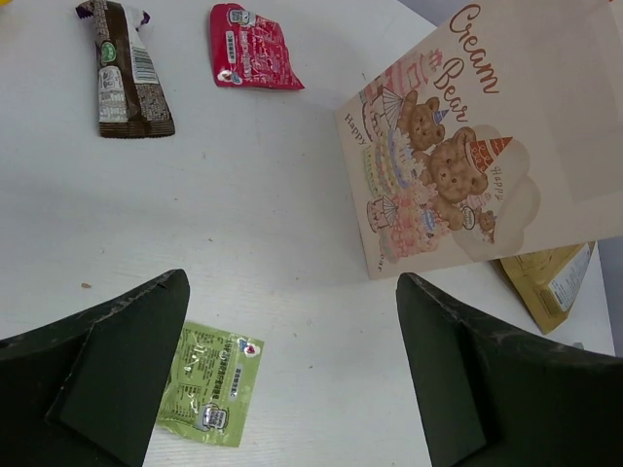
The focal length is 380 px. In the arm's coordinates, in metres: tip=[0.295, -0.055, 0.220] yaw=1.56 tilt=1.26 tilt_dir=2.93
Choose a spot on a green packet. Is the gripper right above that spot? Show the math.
Green packet: pixel (206, 398)
Where the gripper would land: (170, 321)
Offset right in the picture ≈ 0.035 m
Offset up in the picture ≈ -0.060 m
Picture right, in the arm's axes = (cos(yaw), sin(yaw)) = (cos(1.56), sin(1.56)) = (0.011, 1.000)
Picture up, in the arm's axes = (-sin(yaw), cos(yaw)) = (-1.000, 0.011)
Move = offset right × picture right + offset up × picture up = 0.035 × (0.011, 1.000) + (-0.060) × (-1.000, 0.011) = (0.060, 0.034) m
New position = tip + move = (0.295, -0.055) + (0.060, 0.034) = (0.355, -0.021) m
Length of the move = √(0.060² + 0.034²) = 0.069 m
Lined up (within 0.02 m)? 0.069 ≥ 0.02, so no
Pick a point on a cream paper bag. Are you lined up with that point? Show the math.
Cream paper bag: pixel (483, 143)
Where the gripper would land: (170, 321)
Offset right in the picture ≈ 0.180 m
Offset up in the picture ≈ 0.131 m
Picture right, in the arm's axes = (cos(yaw), sin(yaw)) = (cos(1.56), sin(1.56)) = (0.011, 1.000)
Picture up, in the arm's axes = (-sin(yaw), cos(yaw)) = (-1.000, 0.011)
Move = offset right × picture right + offset up × picture up = 0.180 × (0.011, 1.000) + 0.131 × (-1.000, 0.011) = (-0.129, 0.181) m
New position = tip + move = (0.295, -0.055) + (-0.129, 0.181) = (0.166, 0.126) m
Length of the move = √((-0.129)² + 0.181²) = 0.222 m
Lined up (within 0.02 m)? 0.222 ≥ 0.02, so no
